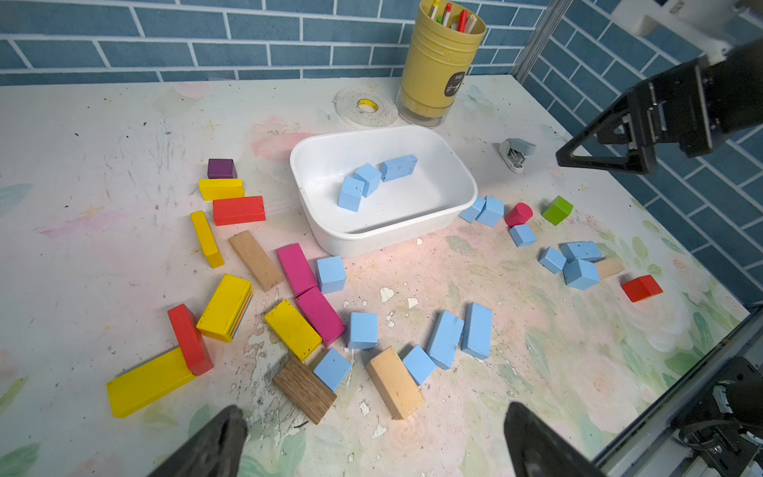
Where's the pink round block at [520, 214] relative to the claw, left or right? -> right
How far the fingers are from the white tub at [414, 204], in cm? Leave out the unit. -> 35.3
sideways offset the red block at [181, 317] vs gripper
Use cm. Leave out the unit. Use signs: + is right. -> -18.1
